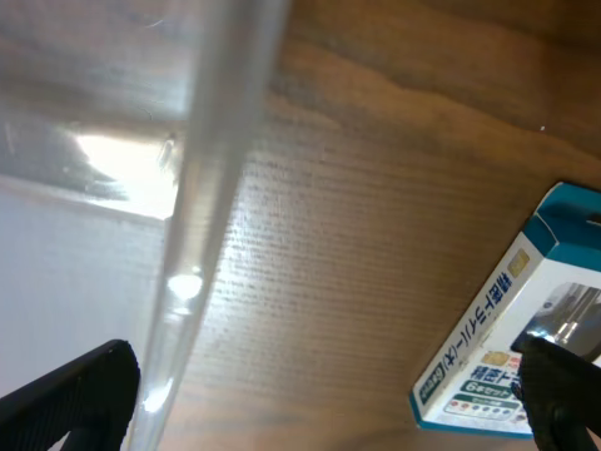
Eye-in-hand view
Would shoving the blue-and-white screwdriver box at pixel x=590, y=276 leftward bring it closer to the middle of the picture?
yes
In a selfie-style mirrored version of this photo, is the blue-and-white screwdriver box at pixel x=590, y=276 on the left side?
yes
